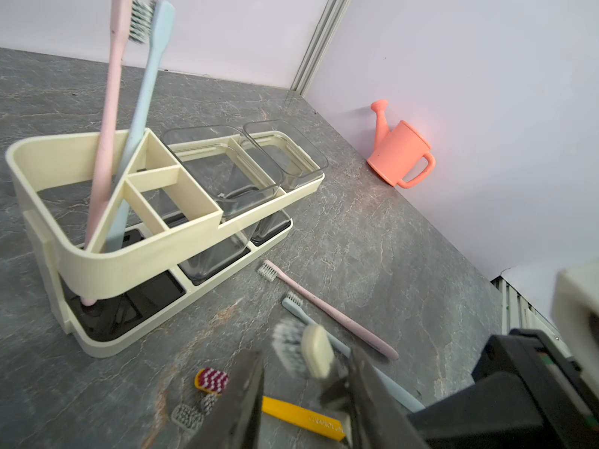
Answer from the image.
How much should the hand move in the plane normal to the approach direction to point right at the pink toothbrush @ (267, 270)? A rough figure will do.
Left: 35 mm / down: 84 mm.
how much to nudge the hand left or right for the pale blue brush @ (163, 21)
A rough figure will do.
Left: 79 mm.
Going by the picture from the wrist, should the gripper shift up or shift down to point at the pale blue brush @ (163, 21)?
Up.
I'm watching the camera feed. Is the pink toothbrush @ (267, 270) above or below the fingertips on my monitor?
Above.
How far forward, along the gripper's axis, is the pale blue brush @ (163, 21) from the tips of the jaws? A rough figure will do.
~117 mm.
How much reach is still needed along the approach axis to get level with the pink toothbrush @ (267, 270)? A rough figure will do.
~165 mm.
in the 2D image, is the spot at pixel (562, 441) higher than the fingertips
No.
